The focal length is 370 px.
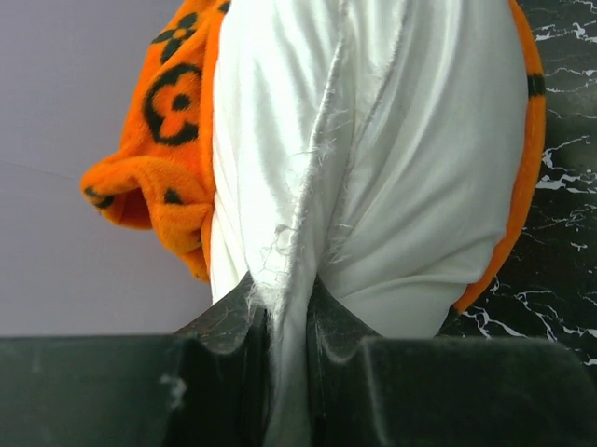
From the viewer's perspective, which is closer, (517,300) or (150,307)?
(517,300)

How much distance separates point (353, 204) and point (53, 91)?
0.565 meters

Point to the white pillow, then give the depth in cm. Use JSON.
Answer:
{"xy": [373, 140], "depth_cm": 12.6}

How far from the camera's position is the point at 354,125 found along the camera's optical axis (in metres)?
0.126

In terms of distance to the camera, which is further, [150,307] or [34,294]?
[150,307]

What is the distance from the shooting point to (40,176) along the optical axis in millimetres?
532

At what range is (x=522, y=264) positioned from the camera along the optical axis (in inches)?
18.55

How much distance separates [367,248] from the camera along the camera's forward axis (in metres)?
0.126

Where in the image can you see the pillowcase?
(177,102)

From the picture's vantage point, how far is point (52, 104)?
0.519 metres

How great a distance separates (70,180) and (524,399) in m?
0.649

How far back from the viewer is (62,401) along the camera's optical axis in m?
0.030

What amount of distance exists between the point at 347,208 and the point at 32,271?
605mm

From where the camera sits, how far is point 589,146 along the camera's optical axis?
438 millimetres

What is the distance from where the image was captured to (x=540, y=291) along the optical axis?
0.455m

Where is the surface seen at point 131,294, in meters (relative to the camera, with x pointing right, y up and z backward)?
(-0.301, -0.129, -0.682)

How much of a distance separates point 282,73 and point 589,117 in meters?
0.490

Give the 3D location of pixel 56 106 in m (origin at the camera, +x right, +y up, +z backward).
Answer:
(-0.341, 0.173, -0.524)
